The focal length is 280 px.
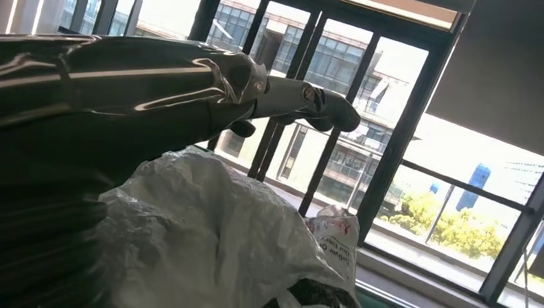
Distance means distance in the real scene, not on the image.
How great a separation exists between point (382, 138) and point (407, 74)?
25.67 inches

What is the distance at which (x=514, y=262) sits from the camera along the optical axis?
2.654 m

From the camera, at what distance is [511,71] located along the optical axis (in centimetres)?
242.2

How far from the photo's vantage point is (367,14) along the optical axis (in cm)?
263.7

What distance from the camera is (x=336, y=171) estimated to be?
2883 millimetres

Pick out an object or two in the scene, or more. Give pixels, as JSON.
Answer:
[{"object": "package", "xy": [212, 237]}]

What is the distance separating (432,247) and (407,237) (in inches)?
10.48

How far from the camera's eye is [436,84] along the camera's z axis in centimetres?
256.0

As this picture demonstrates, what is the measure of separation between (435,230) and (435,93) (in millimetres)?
1387

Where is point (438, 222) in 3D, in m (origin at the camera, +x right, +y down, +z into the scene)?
(1.705, 0.676, 2.820)

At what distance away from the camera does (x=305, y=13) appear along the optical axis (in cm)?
277.9

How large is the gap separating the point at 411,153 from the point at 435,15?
4.284 feet

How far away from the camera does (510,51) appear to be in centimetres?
241.1

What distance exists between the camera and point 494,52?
2.441 m

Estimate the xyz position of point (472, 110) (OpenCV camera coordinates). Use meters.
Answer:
(1.840, -0.424, 2.522)
